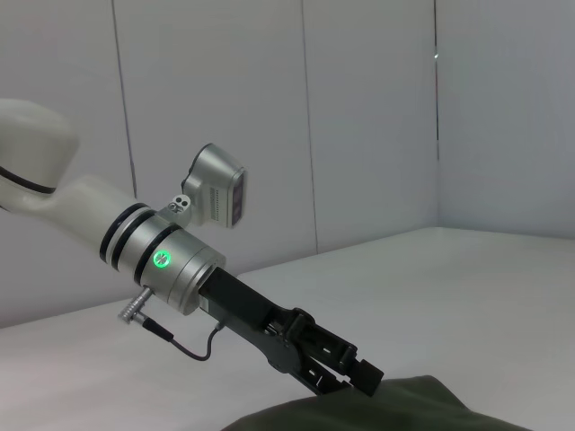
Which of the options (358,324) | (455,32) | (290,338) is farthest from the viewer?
(455,32)

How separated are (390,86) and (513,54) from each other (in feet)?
0.842

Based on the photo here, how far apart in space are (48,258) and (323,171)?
22.04 inches

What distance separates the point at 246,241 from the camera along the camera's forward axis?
1060 millimetres

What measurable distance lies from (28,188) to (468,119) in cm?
102.2

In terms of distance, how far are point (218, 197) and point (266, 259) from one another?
582mm

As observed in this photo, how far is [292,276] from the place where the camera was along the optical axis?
3.246ft

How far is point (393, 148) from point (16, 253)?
2.649 ft

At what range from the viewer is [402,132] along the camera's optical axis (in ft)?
4.150

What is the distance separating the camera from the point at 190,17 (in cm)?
93.9

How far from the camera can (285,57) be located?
1.061 metres

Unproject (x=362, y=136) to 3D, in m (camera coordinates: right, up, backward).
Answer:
(0.154, 0.181, -1.200)

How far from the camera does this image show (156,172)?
93.7 cm

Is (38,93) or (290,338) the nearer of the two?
(290,338)

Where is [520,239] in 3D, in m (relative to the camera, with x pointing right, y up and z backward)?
(0.473, -0.045, -1.141)

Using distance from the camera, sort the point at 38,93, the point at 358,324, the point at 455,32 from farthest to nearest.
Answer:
the point at 455,32 → the point at 38,93 → the point at 358,324

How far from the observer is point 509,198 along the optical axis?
46.71 inches

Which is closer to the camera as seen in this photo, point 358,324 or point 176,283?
point 176,283

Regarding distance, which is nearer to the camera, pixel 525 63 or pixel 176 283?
pixel 176 283

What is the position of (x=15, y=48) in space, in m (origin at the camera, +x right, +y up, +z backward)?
(-0.400, 0.245, -0.792)

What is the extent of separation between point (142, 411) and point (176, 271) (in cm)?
16.2

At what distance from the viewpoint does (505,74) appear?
1.149 meters

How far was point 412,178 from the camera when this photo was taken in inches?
51.29
